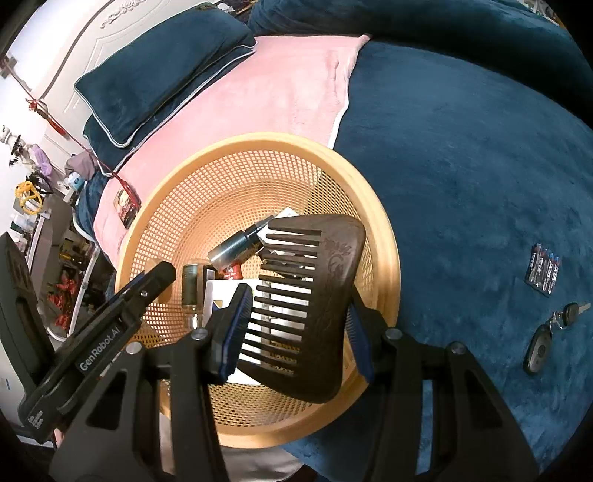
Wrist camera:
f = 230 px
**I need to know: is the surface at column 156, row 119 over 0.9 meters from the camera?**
No.

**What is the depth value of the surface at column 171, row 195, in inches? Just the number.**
9.1

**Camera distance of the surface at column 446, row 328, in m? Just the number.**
0.167

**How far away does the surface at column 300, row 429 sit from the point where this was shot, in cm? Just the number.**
10.3

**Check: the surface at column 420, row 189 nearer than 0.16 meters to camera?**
No.

